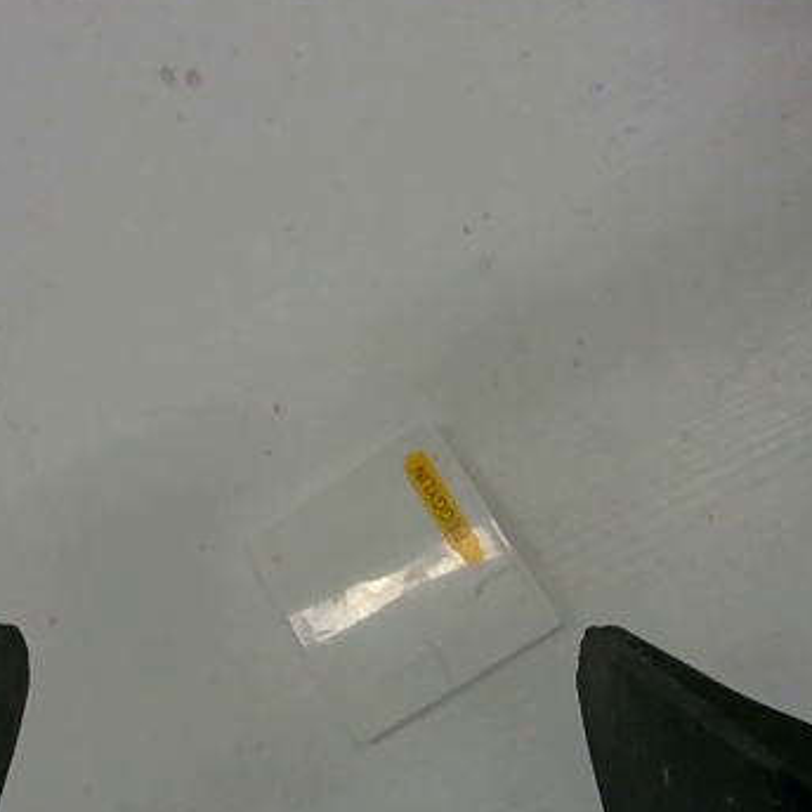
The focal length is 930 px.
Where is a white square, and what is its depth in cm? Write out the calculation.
Pixel: (404, 591)
Endpoints: (333, 487), (462, 685)
Apparent span = sqrt((462 - 333)**2 + (685 - 487)**2) = 236 px
Actual span ~ 7.7 cm
Distance from the camera = focal length * actual span / apparent span = 930 * 7.7 / 236 = 30.3 cm
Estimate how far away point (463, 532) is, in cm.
29.4
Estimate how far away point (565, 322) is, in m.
0.290
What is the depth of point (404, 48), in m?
0.313
